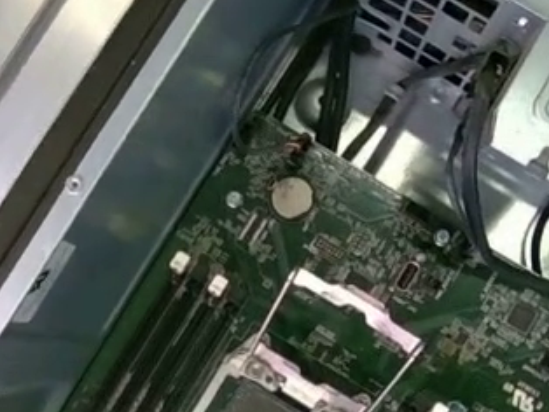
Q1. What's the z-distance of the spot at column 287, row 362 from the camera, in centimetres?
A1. Somewhere near 30.9 cm.

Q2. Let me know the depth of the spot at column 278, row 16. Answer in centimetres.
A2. 30.9 cm or so.

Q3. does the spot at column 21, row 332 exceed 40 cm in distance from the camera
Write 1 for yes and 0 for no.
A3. 0

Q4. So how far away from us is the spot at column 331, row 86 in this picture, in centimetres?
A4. Maybe 35.8 cm.

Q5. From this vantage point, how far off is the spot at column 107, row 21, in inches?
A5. Estimated at 14.7 in.

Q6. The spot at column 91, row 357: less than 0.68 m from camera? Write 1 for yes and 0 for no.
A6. 1

